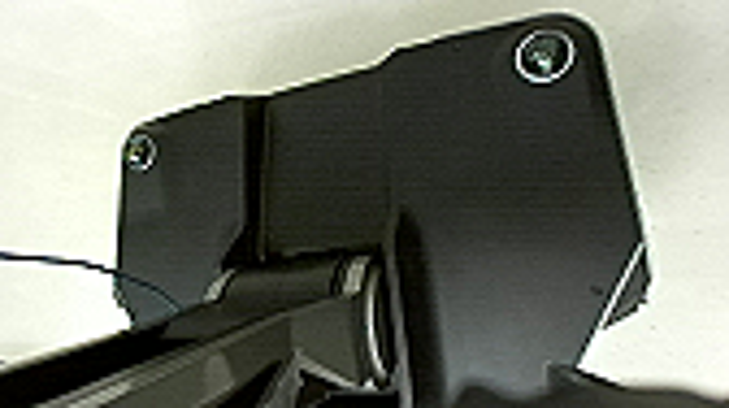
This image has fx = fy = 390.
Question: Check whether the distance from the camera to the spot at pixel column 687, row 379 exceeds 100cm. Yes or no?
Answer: no

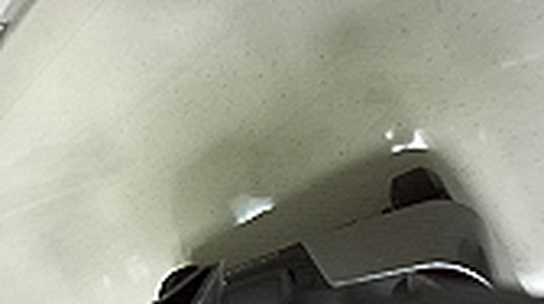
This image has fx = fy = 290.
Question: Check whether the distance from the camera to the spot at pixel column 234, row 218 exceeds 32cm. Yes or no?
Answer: yes

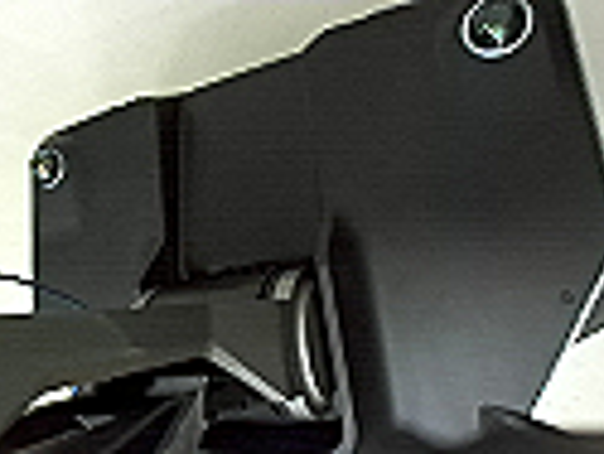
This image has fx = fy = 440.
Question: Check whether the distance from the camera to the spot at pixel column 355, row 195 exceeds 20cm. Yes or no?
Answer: yes

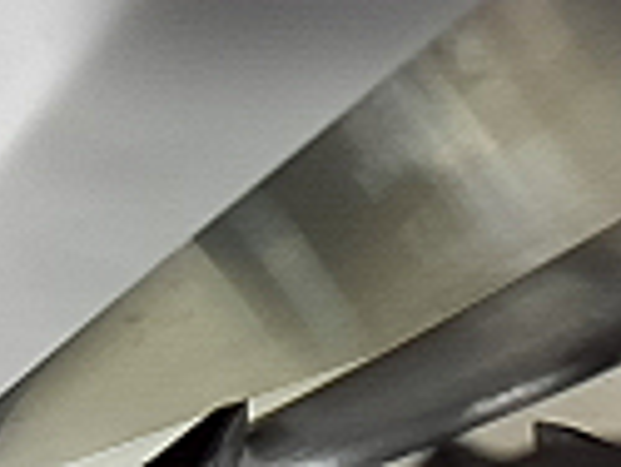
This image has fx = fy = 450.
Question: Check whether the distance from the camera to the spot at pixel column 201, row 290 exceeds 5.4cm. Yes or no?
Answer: yes

